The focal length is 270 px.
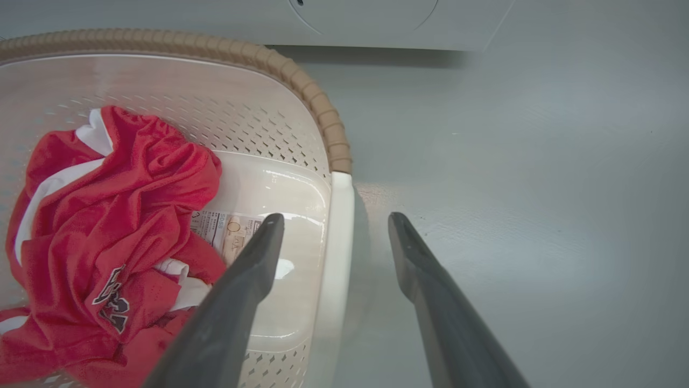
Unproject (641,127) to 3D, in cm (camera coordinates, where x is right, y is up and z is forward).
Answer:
(25.6, 7.5, 21.6)

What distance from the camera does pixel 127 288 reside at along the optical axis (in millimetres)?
179

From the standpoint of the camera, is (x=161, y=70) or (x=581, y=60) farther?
(x=581, y=60)

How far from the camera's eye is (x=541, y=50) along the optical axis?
234 millimetres

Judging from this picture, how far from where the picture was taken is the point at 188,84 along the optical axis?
0.556ft

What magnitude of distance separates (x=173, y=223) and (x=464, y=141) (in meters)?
0.25

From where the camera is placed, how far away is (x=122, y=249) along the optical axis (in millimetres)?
169

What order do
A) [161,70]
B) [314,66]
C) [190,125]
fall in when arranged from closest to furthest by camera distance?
[161,70]
[190,125]
[314,66]

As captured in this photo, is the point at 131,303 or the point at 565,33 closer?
the point at 131,303

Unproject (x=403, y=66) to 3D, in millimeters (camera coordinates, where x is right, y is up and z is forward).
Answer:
(57, 143, 254)

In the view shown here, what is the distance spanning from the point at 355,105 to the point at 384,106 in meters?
0.03

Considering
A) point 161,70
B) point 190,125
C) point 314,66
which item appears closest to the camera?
point 161,70

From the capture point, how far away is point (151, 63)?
159 millimetres

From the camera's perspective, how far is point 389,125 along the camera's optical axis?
0.832 ft

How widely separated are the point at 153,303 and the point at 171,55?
0.526 feet

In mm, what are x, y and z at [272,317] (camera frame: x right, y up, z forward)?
(-64, -92, 234)

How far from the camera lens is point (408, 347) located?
0.23 m

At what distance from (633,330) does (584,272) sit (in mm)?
62

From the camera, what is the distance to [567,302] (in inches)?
8.51

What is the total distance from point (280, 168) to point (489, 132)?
193 mm

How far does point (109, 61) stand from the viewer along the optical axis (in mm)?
162

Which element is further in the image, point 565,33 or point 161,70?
point 565,33

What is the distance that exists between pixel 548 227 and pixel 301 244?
21.6cm
